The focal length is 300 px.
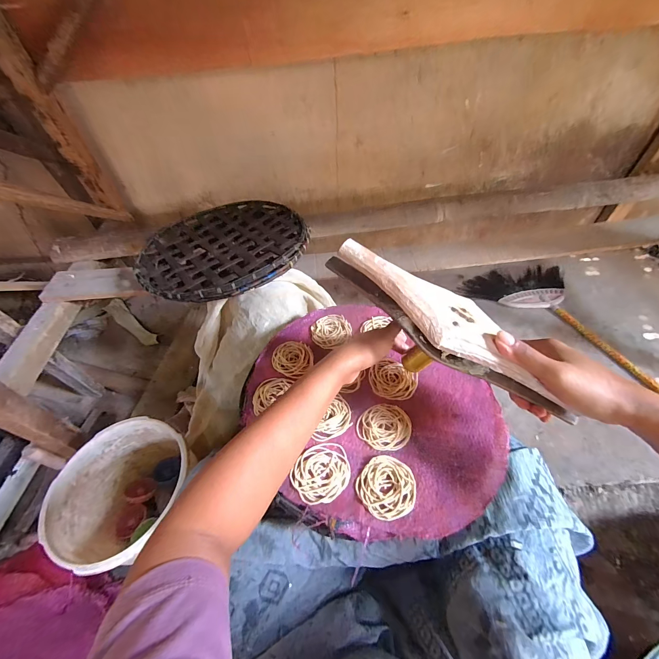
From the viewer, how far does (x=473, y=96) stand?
0.83 meters

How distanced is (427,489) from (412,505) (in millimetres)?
27

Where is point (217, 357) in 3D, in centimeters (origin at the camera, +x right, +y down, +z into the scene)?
(-24.7, 6.2, 67.3)

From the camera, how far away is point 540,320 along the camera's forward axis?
0.99 metres

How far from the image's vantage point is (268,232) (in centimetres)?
67.2

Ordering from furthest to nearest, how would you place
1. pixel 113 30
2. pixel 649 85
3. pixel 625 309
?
pixel 625 309, pixel 649 85, pixel 113 30

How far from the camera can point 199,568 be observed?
223 mm

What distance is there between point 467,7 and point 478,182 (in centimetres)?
44.7

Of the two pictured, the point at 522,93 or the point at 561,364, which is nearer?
the point at 561,364

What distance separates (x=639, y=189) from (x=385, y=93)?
2.299ft

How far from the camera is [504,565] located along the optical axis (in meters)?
0.38

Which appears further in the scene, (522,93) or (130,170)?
(130,170)

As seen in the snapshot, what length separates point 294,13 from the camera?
0.63 m

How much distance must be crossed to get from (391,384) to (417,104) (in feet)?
2.67

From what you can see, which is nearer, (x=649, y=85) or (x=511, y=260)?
(x=511, y=260)

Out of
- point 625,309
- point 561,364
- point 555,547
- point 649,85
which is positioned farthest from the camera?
point 625,309

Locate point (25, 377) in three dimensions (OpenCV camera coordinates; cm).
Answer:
(-57.9, 9.1, 58.1)

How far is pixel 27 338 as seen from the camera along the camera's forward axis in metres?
0.62

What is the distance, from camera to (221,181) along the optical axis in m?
1.02

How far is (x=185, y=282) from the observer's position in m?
0.59

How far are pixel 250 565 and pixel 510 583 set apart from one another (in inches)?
12.51

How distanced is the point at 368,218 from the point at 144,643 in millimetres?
801

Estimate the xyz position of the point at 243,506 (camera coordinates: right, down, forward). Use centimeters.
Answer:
(-7.8, 16.2, 27.9)
